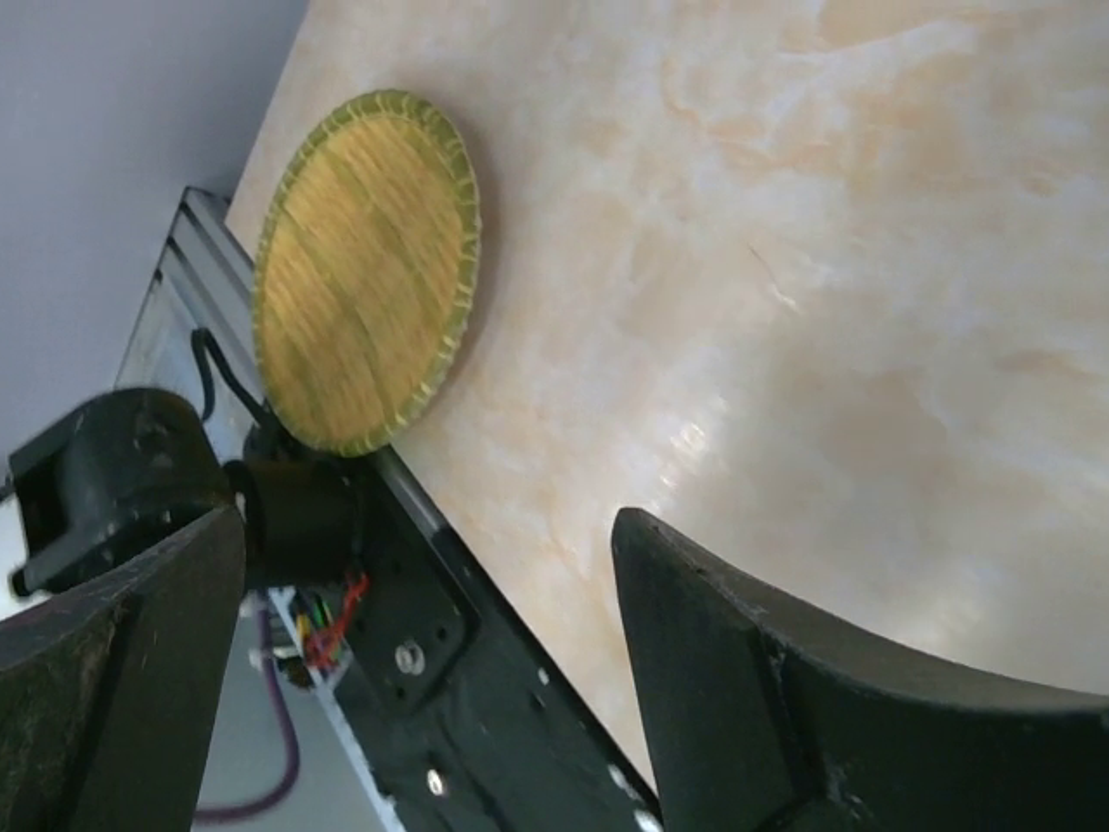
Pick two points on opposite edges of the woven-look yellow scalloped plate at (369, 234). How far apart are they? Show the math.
Real size ≈ 17.5 cm
Edge pixels: (326, 450), (405, 93)
Size in the image = √((405 − 326)² + (450 − 93)²) = 366 px
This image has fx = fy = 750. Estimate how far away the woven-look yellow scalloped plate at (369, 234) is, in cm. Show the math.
Depth = focal length × real size ÷ size in the image = 750 × 17.5 ÷ 366 = 35.9 cm
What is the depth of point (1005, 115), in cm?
19.7
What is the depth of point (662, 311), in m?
0.268
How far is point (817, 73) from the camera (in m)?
0.233
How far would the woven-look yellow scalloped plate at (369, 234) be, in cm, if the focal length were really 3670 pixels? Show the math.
Depth = focal length × real size ÷ size in the image = 3670 × 17.5 ÷ 366 = 175.5 cm
